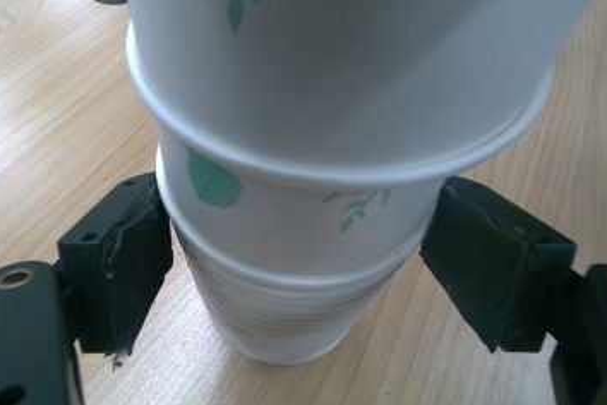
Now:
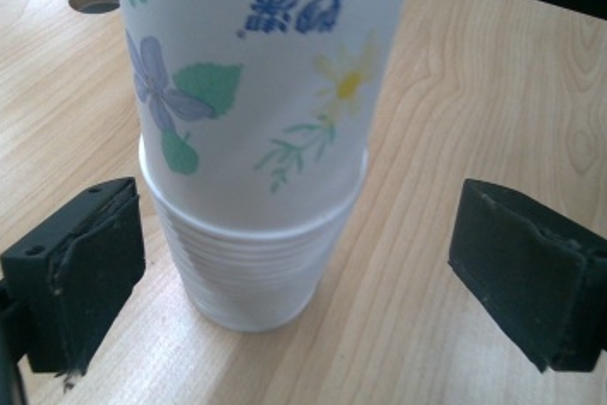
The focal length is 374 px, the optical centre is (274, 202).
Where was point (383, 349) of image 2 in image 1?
[436, 386]
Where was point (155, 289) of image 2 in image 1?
[175, 307]
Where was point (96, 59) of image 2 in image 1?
[117, 52]
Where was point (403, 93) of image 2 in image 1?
hidden
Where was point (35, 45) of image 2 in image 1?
[54, 38]
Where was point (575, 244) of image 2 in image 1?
on the gripper
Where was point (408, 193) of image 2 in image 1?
hidden
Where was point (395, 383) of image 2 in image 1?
out of view
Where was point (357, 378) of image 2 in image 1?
out of view
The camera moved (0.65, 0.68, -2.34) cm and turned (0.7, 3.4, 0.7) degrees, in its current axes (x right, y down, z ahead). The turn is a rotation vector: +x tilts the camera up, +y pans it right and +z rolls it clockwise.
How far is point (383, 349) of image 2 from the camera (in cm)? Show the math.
Same point in image 1: (436, 386)
Lens distortion: small
Corrected for the turn = (436, 386) rotated by (-0.7, -3.4, -0.7) degrees = (413, 385)
Disparity in y = 385 - 349 = 36 px
Pixels from centre = 385 - 202 = 183 px
Depth = (focal length * move down - pixels from centre * move ahead) / disparity = (374 * 0.68 - 183 * (-2.34)) / 36 = (254.32 - (-428.22)) / 36 = 682.54 / 36 = 19.0 cm
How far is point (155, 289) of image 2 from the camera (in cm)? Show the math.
Same point in image 1: (175, 307)
Lens distortion: small
Corrected for the turn = (175, 307) rotated by (-0.7, -3.4, -0.7) degrees = (152, 315)
Disparity in y = 315 - 289 = 26 px
Pixels from centre = 315 - 202 = 113 px
Depth = (focal length * move down - pixels from centre * move ahead) / disparity = (374 * 0.68 - 113 * (-2.34)) / 26 = (254.32 - (-264.42)) / 26 = 518.74 / 26 = 20.0 cm
